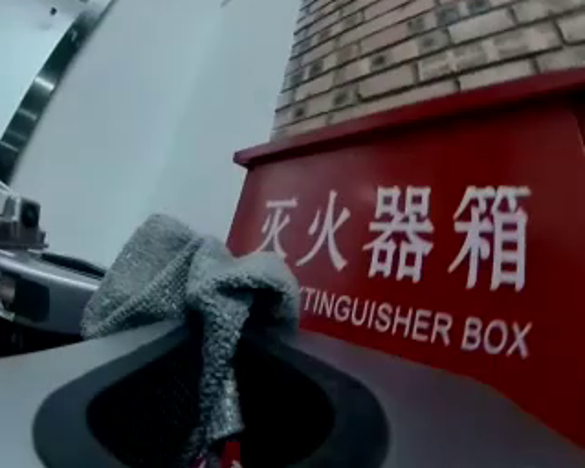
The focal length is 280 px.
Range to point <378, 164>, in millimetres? About 222 mm.
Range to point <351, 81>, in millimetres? About 531 mm.
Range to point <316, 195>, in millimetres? About 255 mm.
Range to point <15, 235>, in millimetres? About 123 mm.
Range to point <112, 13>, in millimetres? About 447 mm.
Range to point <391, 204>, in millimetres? About 207 mm.
